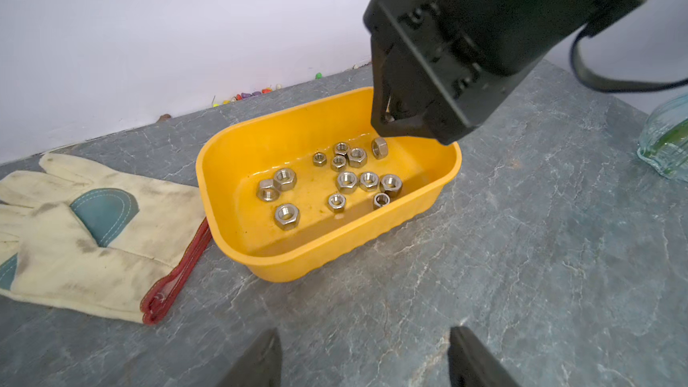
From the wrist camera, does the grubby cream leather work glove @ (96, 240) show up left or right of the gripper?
left

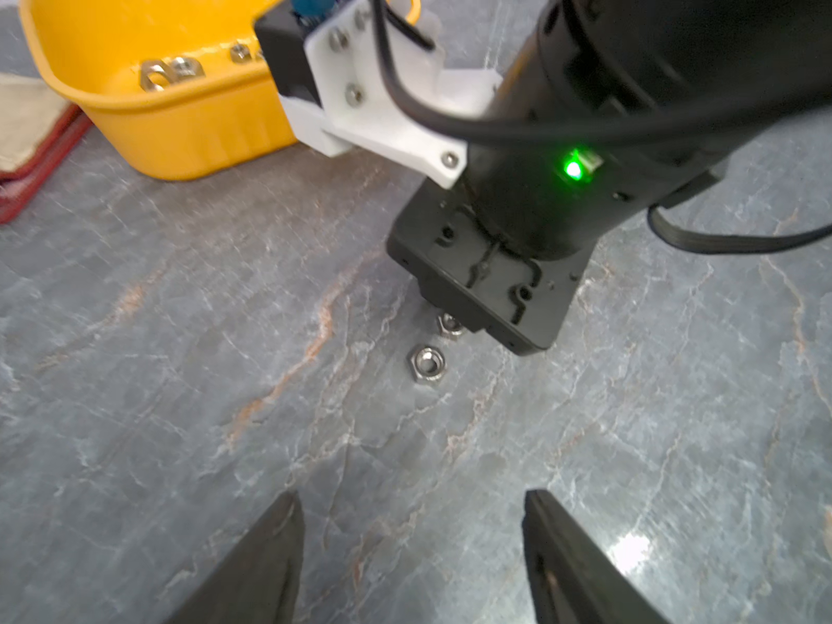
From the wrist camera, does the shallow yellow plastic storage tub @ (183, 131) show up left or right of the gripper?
left

